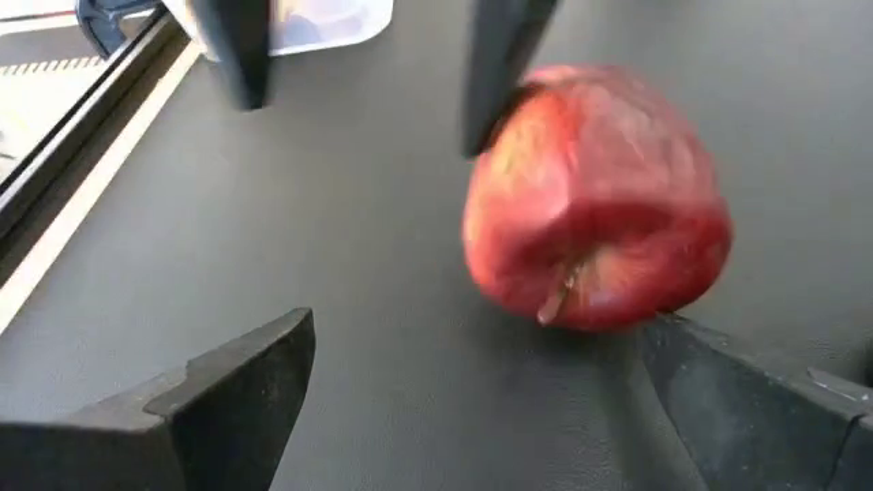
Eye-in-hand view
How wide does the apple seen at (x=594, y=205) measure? 2.3 inches
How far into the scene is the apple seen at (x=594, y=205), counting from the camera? 3.4 inches
